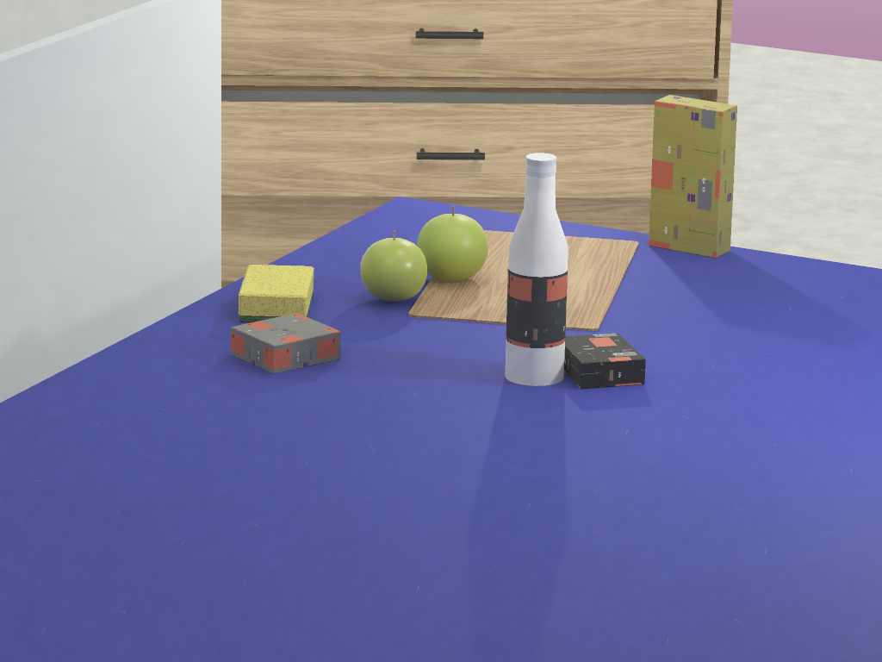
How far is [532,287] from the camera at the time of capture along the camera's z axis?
10.880 feet

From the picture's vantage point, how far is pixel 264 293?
11.553 ft

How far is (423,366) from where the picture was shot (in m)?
3.40

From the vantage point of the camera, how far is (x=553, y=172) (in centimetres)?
330.2

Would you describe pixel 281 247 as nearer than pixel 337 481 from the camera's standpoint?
No

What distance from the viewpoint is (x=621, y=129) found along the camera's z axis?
197.78 inches

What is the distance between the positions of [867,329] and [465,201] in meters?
1.66

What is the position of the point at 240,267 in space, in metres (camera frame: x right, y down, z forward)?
(-0.312, -0.099, 5.158)

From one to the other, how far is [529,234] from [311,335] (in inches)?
10.09

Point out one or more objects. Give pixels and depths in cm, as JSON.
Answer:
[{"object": "box", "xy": [285, 343], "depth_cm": 336.5}, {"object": "sponge", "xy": [275, 291], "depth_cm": 352.8}]

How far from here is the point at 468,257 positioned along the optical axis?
11.948 ft

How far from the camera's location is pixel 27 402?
3266 mm

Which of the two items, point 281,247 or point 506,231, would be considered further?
point 281,247

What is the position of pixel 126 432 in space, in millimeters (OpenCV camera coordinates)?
(-303, 97, 3190)

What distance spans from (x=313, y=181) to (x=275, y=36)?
231 mm

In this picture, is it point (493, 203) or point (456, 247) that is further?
point (493, 203)

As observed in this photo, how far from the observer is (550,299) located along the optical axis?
3323mm

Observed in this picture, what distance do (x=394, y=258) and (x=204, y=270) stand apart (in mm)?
622
